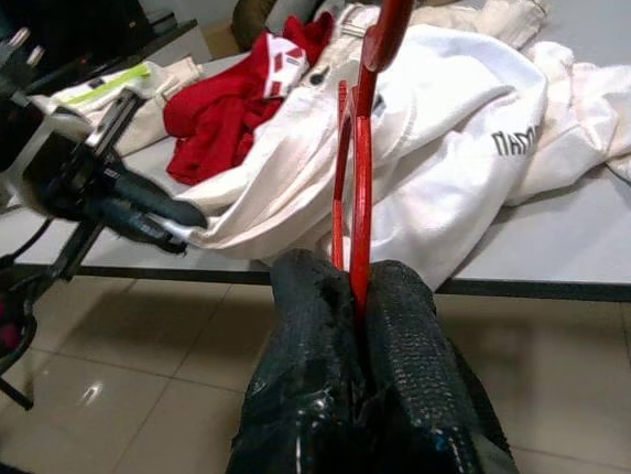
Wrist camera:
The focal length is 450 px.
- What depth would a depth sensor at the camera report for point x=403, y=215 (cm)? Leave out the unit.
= 29.2
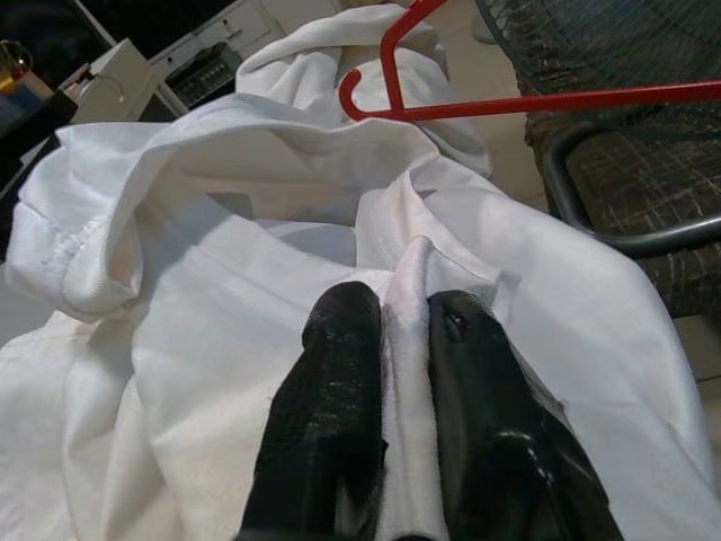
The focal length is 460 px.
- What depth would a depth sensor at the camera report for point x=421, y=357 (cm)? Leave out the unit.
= 8.0
